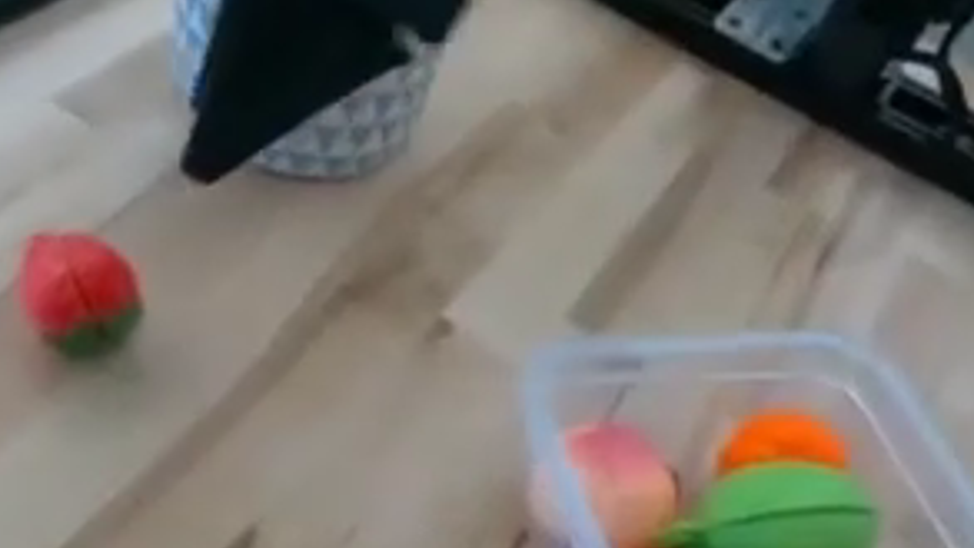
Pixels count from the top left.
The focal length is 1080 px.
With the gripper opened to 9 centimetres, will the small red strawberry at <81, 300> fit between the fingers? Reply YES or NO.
YES

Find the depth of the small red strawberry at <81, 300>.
It's about 40.2 centimetres away.

